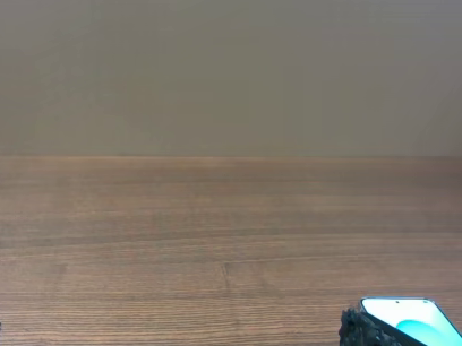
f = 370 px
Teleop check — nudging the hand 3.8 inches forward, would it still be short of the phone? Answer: Yes.
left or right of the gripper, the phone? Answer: From what I can see, right.
